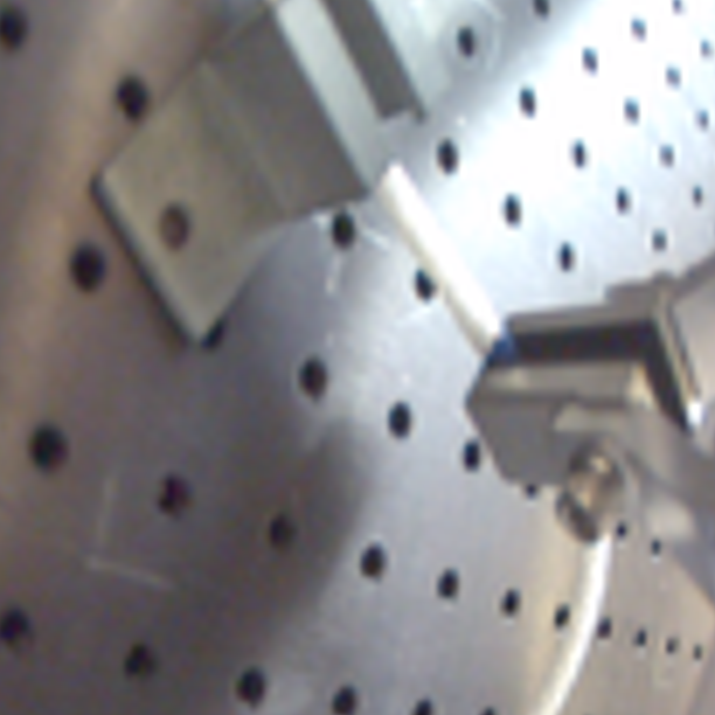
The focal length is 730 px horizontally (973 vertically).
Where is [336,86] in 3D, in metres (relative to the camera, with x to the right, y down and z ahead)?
(-0.003, -0.034, 0.119)

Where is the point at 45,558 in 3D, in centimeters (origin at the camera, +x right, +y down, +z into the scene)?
(-5.4, 2.6, 11.6)

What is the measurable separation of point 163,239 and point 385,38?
0.049m

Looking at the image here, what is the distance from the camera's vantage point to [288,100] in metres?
0.122

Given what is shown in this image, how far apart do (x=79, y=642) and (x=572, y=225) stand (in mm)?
153

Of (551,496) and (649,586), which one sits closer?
(551,496)

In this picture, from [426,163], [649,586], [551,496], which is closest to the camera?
[426,163]

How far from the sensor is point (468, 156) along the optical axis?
177mm

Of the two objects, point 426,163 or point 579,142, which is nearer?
point 426,163

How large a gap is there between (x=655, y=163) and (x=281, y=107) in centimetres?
15.9

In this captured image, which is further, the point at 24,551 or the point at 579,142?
the point at 579,142

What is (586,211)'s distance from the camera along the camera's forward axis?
0.678ft

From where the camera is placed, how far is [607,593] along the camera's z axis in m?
0.217

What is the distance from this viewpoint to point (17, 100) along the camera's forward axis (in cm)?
11.3

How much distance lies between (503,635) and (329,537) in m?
0.062

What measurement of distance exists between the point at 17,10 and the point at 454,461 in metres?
0.121

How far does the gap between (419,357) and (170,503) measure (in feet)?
0.204

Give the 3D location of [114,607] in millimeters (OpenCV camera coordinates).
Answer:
(-44, 34, 124)

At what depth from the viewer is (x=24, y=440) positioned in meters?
0.114

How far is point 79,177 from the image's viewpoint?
12.0 centimetres

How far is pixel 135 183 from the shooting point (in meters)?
0.123

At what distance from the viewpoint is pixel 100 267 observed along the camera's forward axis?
12.5 cm

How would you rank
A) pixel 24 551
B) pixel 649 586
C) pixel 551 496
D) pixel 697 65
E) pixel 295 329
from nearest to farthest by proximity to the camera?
pixel 24 551, pixel 295 329, pixel 551 496, pixel 649 586, pixel 697 65
